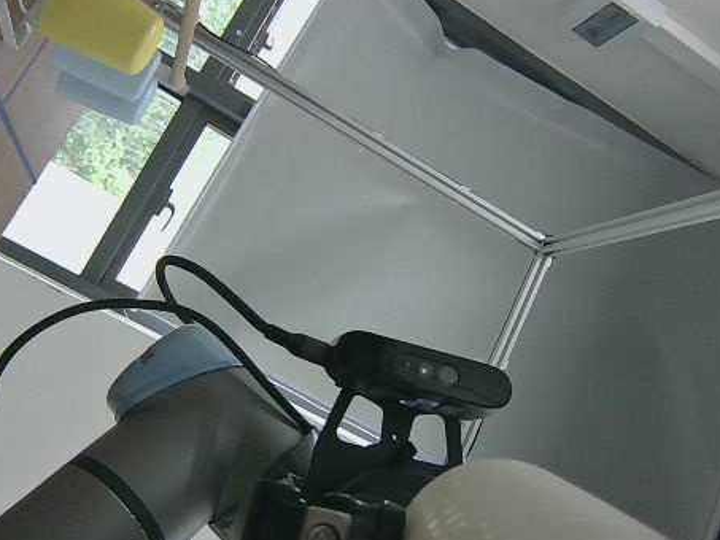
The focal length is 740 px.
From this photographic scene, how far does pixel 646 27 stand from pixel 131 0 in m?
2.362

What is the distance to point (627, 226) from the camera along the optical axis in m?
1.266

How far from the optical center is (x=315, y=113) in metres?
1.435

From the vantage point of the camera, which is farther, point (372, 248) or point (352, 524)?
point (372, 248)

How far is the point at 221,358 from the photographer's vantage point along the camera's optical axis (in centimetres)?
44.7

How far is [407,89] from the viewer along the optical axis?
9.755 ft

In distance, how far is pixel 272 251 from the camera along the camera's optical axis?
103.80 inches

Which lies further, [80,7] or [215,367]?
[80,7]

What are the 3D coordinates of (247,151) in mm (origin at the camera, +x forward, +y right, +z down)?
(2651, -405, -425)

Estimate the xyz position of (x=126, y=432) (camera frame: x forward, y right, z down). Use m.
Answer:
(0.410, -0.130, 0.091)

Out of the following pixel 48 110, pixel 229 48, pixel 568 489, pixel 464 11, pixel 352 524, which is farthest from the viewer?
pixel 464 11

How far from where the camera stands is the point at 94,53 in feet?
2.042

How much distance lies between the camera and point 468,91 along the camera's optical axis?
9.985 feet

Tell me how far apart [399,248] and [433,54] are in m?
0.839

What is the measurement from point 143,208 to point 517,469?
264.9 centimetres

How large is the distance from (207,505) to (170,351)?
0.092m

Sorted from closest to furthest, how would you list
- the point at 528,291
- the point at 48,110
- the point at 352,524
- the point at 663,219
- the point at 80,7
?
the point at 352,524
the point at 80,7
the point at 48,110
the point at 663,219
the point at 528,291

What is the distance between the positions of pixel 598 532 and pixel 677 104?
10.260 ft

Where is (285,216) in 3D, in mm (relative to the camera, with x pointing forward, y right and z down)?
(2663, -270, -192)

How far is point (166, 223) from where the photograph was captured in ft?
8.944

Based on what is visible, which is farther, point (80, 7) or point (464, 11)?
point (464, 11)

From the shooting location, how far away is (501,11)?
9.671 feet

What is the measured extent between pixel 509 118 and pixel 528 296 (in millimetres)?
1734
